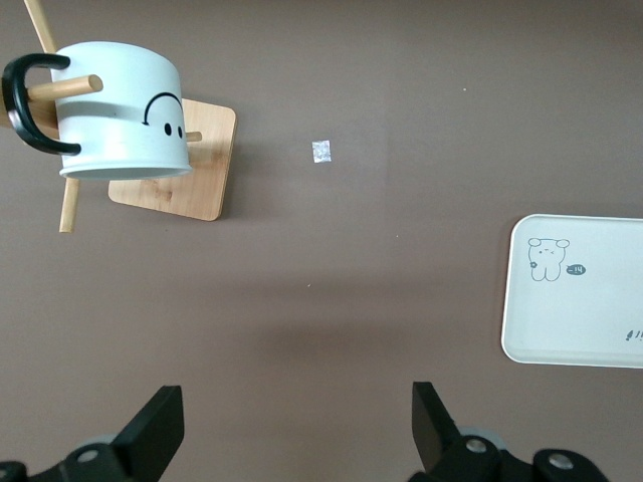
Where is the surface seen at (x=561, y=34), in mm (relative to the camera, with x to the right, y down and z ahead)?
(325, -290, 531)

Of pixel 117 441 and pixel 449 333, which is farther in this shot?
pixel 449 333

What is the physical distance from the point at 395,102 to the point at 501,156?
169 mm

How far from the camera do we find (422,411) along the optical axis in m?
0.132

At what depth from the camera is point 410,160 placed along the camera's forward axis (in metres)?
0.552

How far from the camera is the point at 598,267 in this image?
56.1 cm

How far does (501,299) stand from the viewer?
0.570 metres

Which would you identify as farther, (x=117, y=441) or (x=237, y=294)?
(x=237, y=294)

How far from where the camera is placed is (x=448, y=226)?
561 mm

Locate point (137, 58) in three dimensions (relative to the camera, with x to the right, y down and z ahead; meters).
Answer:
(-0.135, -0.134, 0.277)

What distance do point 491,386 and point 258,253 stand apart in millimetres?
402

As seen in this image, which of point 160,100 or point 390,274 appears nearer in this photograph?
point 160,100

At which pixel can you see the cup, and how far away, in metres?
[119,110], 0.270 metres

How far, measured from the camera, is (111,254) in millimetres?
574

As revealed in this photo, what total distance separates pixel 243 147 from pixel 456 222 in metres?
0.324

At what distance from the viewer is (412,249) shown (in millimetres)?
565

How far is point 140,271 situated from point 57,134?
30.9 cm

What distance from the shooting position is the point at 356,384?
0.587 meters
